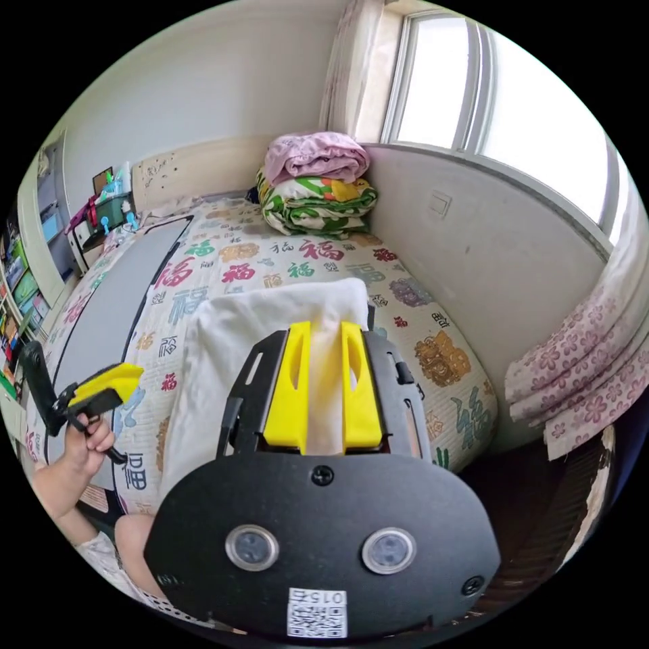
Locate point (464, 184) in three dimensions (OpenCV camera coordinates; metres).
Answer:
(0.596, -0.630, 0.532)

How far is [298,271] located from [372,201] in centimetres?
82.1

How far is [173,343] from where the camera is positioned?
1.792ft

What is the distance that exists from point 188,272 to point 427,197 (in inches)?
50.68

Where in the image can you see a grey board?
[115,303]

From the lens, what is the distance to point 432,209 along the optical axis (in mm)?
752

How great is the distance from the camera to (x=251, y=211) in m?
1.520

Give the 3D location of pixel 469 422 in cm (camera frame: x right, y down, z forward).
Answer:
(49.3, 30.5, 49.8)

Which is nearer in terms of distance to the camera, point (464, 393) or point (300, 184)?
point (464, 393)

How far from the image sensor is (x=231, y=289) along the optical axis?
75.4 cm

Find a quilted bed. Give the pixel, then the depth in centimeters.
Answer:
(432, 339), 71.6 centimeters

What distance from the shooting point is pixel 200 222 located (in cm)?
130.5

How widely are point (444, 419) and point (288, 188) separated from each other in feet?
4.672

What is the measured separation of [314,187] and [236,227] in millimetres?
649

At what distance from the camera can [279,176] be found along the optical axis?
3.339ft

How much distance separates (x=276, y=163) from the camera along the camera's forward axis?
0.944 metres

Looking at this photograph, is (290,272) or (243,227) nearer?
(290,272)

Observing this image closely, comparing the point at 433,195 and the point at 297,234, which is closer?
the point at 433,195

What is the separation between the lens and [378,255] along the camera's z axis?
111.4 centimetres
